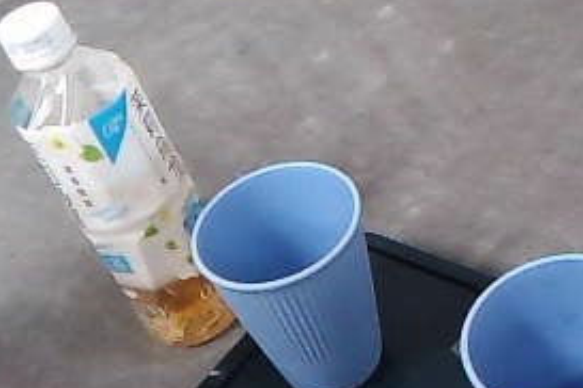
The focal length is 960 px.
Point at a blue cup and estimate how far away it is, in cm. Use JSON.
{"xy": [569, 340], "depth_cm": 40.6}
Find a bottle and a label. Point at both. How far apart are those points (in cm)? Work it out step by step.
Bottle: pixel (84, 116), depth ≈ 43.0 cm
Label: pixel (114, 163), depth ≈ 44.6 cm
Difference in the image plane ≈ 2.2 cm
Depth difference = 44.6 - 43.0 = 1.6 cm
Straight-line distance = √(difference in the image plane² + depth difference²) = √(2.2² + 1.6²) = 2.7 cm
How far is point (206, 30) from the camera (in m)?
0.771
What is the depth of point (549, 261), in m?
0.387
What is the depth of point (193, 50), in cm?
75.4
